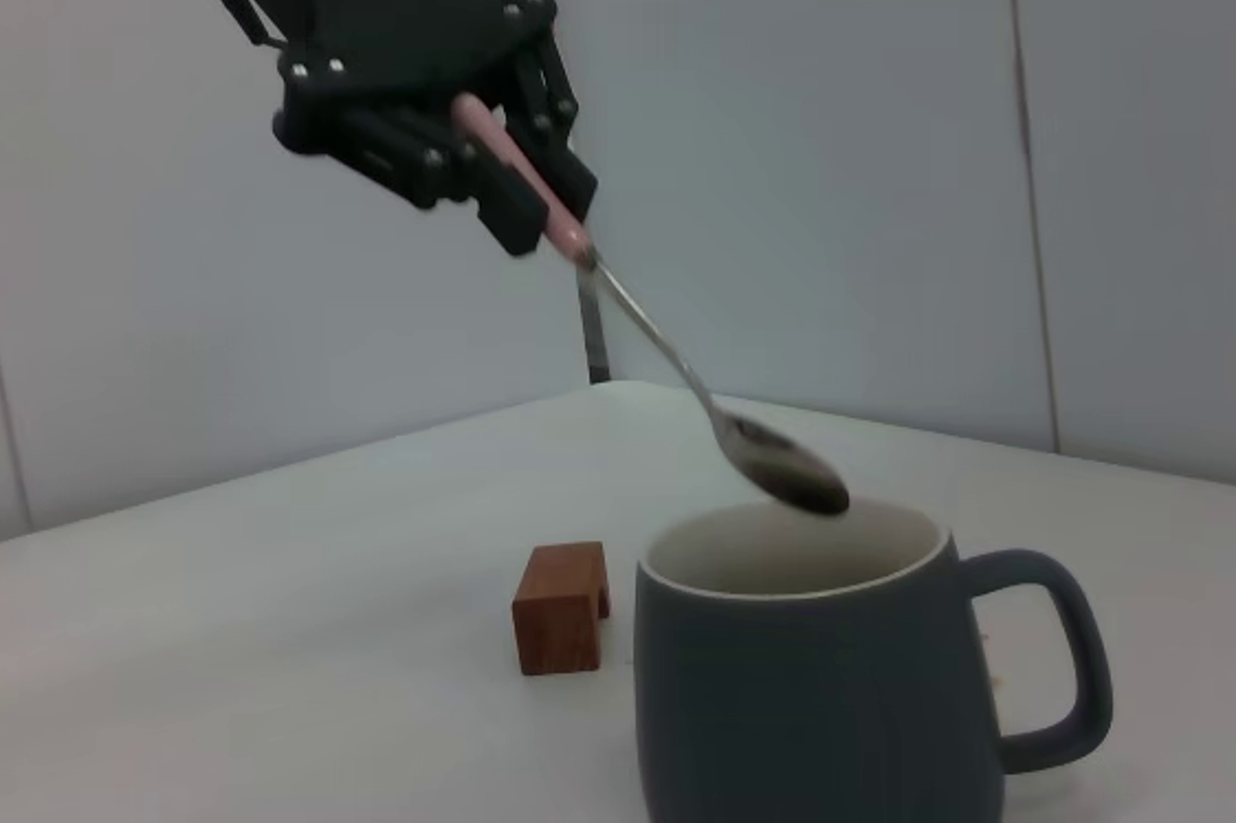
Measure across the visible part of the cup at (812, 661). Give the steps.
True size ≈ 12.6 cm
Endpoints: (636, 661), (1105, 661)
Apparent size = 1105 − 636 = 469 px
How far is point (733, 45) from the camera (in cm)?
85.9
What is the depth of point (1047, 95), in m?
0.667
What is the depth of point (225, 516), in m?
0.808
